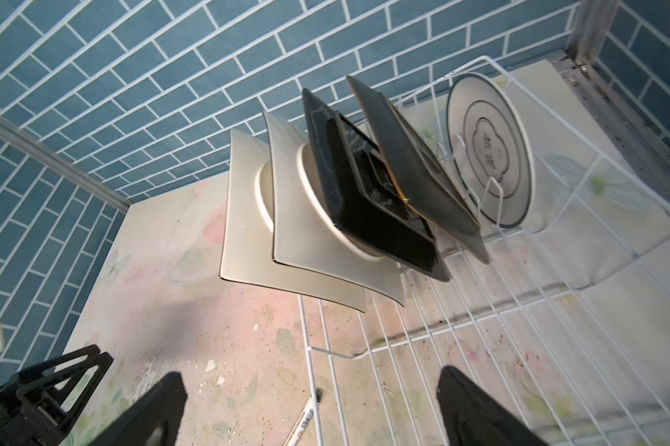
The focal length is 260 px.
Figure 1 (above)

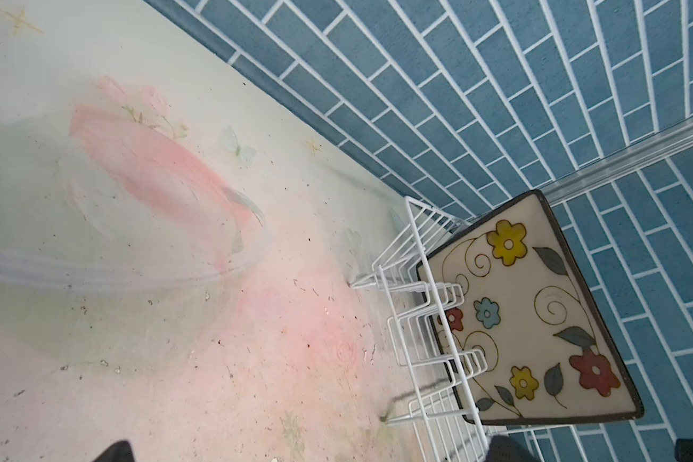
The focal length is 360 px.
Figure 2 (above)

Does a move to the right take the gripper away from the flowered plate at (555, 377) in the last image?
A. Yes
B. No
B.
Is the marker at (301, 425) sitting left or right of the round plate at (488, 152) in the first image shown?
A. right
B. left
B.
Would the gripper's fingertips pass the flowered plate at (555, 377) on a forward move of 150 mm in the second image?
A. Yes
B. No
B.
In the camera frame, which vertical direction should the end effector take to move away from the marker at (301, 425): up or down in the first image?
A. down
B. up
B.
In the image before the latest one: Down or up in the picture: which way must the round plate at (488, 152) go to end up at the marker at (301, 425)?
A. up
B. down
B.
